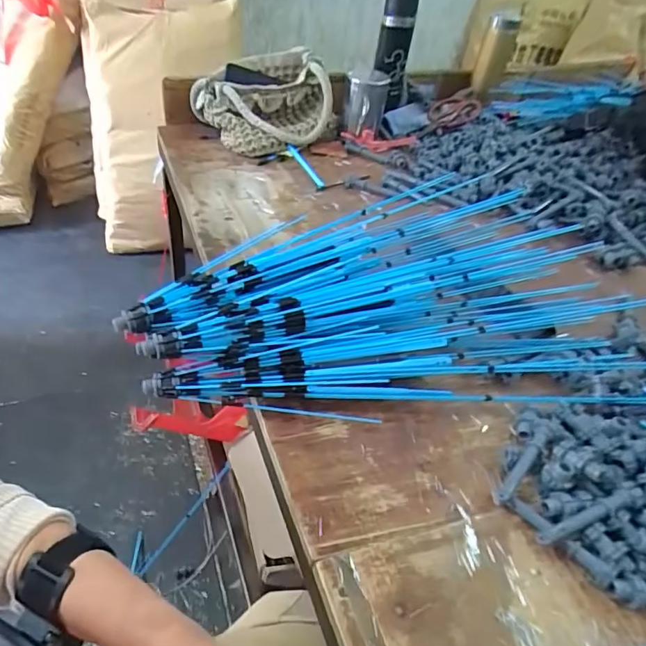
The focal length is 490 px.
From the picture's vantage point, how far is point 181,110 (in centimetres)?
106.8

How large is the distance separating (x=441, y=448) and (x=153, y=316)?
0.306 m

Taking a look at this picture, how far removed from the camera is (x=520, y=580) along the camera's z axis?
39.8 centimetres

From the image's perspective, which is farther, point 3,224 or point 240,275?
point 3,224

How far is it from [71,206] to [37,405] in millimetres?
1428

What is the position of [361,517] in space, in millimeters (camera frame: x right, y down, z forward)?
(30, 164, 415)

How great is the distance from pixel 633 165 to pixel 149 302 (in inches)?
35.82

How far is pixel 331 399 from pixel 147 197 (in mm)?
1712

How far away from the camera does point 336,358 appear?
1.605ft

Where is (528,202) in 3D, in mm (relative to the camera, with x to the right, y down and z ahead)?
(331, -197, 893)

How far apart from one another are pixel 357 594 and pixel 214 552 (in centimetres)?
93.0

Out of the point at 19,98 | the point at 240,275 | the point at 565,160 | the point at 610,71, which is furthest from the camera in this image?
the point at 19,98

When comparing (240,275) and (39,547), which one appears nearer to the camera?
(39,547)

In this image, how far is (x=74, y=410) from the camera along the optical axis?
1.429 meters

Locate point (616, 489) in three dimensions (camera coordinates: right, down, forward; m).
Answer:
(0.240, 0.141, 0.446)

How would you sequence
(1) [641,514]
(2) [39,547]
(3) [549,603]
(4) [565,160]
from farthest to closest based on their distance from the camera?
(4) [565,160], (1) [641,514], (3) [549,603], (2) [39,547]

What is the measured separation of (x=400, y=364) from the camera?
1.699ft

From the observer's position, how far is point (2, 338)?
1632 millimetres

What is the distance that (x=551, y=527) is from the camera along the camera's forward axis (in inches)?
16.44

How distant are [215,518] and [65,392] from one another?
26.47 inches

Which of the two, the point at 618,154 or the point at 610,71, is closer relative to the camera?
the point at 618,154

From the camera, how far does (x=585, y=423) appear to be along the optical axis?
498 mm

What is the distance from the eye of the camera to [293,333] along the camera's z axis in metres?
0.489
